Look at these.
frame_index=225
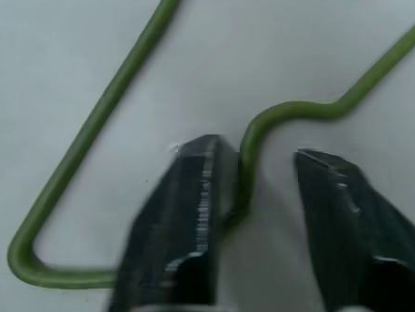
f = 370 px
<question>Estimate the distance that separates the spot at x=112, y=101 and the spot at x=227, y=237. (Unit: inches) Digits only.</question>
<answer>2.0</answer>
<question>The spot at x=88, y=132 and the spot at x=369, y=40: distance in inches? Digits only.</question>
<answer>3.6</answer>
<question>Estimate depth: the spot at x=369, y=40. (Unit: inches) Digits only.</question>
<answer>4.5</answer>
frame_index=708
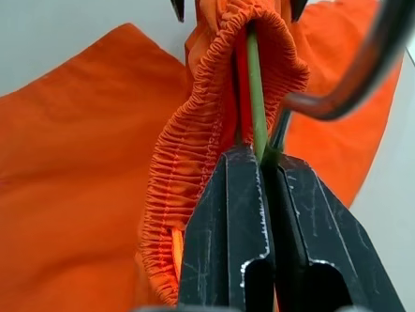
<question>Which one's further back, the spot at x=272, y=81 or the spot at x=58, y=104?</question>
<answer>spot at x=58, y=104</answer>
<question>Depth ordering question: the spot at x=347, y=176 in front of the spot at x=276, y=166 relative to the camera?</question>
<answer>No</answer>
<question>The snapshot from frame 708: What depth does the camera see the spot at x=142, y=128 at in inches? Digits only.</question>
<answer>9.1</answer>
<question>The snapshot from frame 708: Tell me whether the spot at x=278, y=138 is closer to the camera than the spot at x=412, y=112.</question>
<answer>Yes</answer>
